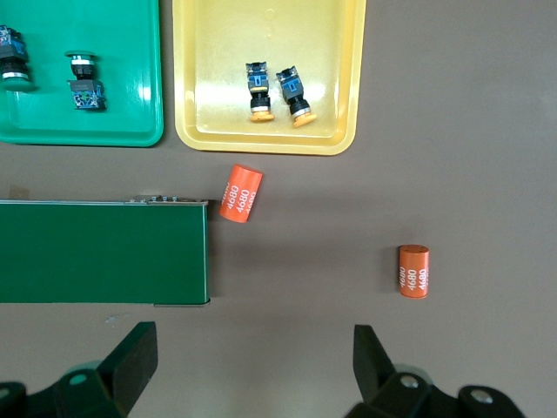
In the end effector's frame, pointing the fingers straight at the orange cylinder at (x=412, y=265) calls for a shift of 0.228 m right and 0.072 m down.
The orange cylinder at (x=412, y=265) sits 0.440 m from the gripper's fingertips.
